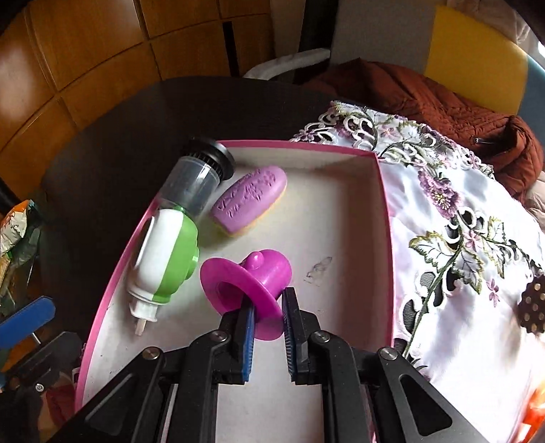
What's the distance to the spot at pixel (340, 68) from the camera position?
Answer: Looks like 23.7 inches.
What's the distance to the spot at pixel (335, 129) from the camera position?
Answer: Looks like 10.1 inches.
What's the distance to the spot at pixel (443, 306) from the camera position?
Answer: Looks like 5.2 inches.
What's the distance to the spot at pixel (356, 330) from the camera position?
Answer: Looks like 4.9 inches.
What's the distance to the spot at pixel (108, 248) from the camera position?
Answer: Looks like 7.3 inches.
